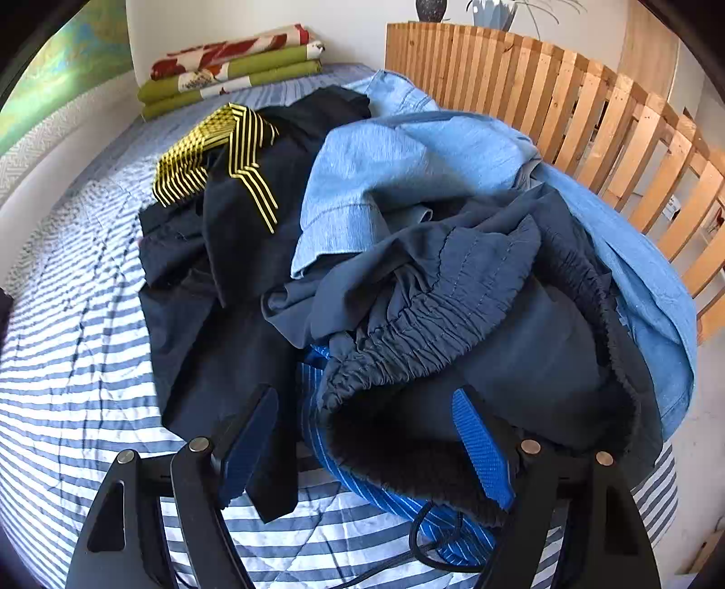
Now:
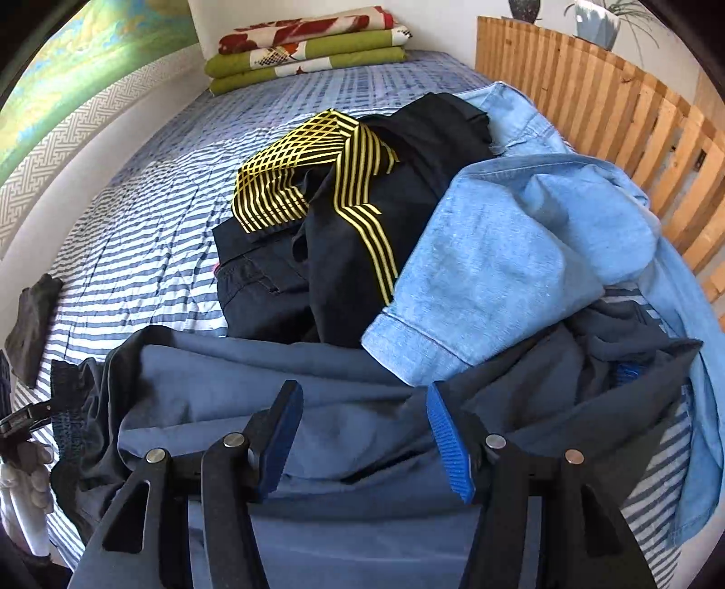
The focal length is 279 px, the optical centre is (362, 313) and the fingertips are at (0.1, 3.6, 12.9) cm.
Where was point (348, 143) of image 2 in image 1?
[238, 124]
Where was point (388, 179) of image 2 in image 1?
[272, 149]
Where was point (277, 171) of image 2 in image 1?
[188, 156]
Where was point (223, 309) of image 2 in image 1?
[142, 264]
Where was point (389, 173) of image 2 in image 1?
[272, 144]
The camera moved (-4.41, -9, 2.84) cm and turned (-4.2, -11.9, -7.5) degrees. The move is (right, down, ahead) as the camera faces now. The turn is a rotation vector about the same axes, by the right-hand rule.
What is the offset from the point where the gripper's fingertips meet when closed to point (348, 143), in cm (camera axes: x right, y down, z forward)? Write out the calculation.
Match in image 1: (238, 124)
Lens distortion: too large to triangulate
Estimated depth ≈ 20.1 cm
Right of the camera ≈ -1.2 cm
Down from the camera ≈ -14.2 cm
Offset = (right, down, depth) - fingertips = (-1.2, -14.2, 20.1) - (0.1, 3.6, 12.9) = (-1.3, -17.8, 7.2) cm
Would the fingertips close on that exact spot? no
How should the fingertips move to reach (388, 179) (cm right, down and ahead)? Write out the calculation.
Match in image 1: (272, 149)
Lens distortion: too large to triangulate
Estimated depth ≈ 22.6 cm
Right of the camera ≈ 2.3 cm
Down from the camera ≈ -11.8 cm
Offset = (right, down, depth) - fingertips = (2.3, -11.8, 22.6) - (0.1, 3.6, 12.9) = (2.2, -15.4, 9.7) cm
Would the fingertips close on that exact spot? no
